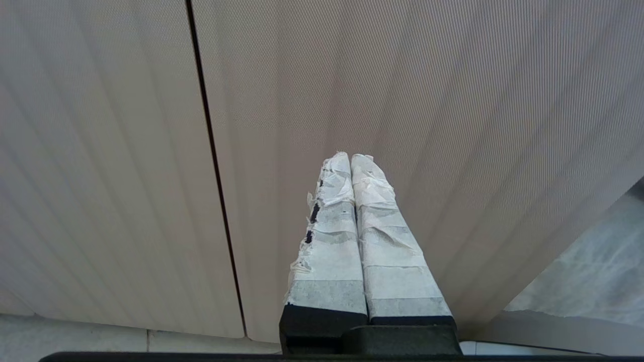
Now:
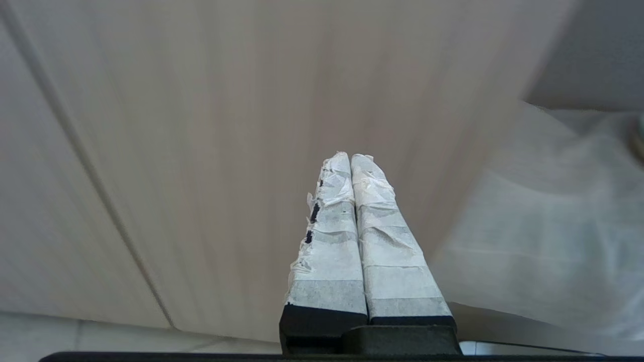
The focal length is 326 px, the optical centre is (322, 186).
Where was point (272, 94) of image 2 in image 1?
[443, 117]
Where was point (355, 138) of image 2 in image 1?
[509, 158]
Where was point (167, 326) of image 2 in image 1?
[239, 334]
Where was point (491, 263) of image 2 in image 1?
[594, 273]
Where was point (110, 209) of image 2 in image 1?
[229, 225]
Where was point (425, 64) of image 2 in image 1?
[609, 89]
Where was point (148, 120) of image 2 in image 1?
[305, 140]
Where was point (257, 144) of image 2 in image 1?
[409, 163]
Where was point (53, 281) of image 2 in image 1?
[139, 293]
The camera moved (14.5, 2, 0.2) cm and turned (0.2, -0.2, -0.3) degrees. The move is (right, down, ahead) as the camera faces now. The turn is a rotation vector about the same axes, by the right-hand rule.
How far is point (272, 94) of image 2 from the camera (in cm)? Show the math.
In image 1: (443, 117)
Lens distortion: small
Corrected for the turn = (443, 117) rotated by (-0.2, 0.2, 0.3) degrees = (445, 119)
Disparity in x = 445 - 272 = 173 px
Pixels from centre = 445 - 322 = 123 px
Depth = (focal length * move right - pixels from centre * move ahead) / disparity = (326 * 14.5 - 123 * 0.2) / 173 = (4727 - 24.6) / 173 = 4702.4 / 173 = 27.2 cm
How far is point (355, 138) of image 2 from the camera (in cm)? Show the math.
In image 1: (509, 158)
Lens distortion: small
Corrected for the turn = (509, 158) rotated by (-0.2, 0.2, 0.3) degrees = (511, 160)
Disparity in x = 511 - 355 = 156 px
Pixels from centre = 511 - 322 = 189 px
Depth = (focal length * move right - pixels from centre * move ahead) / disparity = (326 * 14.5 - 189 * 0.2) / 156 = (4727 - 37.8) / 156 = 4689.2 / 156 = 30.1 cm
